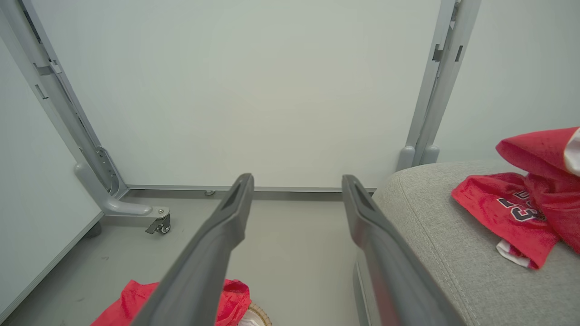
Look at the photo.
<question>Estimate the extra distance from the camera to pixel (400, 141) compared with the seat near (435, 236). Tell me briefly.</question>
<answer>36.8 cm behind.</answer>
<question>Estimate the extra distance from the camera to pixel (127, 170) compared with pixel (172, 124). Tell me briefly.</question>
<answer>11.1 cm behind.</answer>
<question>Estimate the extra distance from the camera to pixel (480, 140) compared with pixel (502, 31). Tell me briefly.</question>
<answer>14.4 cm behind.</answer>
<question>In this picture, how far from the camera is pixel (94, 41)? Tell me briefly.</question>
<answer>Maybe 53.9 cm.</answer>
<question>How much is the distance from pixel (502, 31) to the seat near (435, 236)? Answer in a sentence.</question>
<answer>That's roughly 53.3 cm.</answer>
